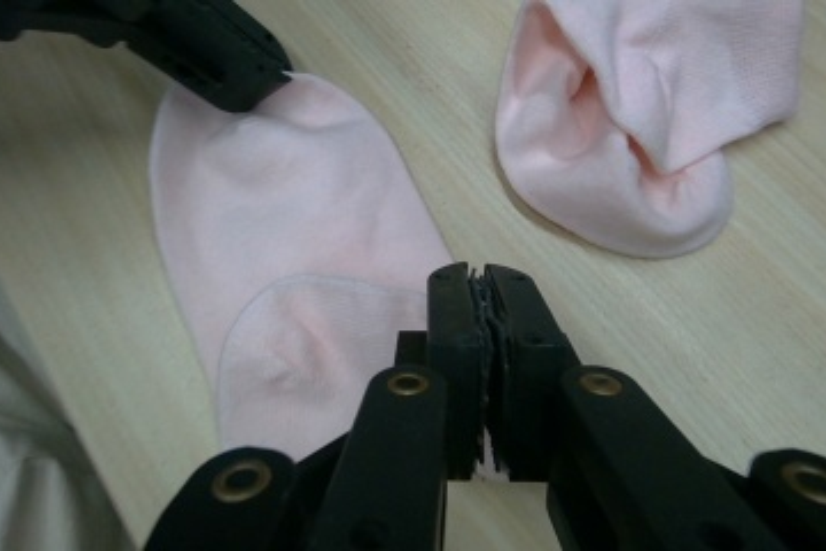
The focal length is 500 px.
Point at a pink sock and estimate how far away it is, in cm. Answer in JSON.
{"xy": [645, 81], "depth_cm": 13.8}
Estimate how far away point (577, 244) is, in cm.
15.2
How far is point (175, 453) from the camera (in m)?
0.139
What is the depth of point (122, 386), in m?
0.145
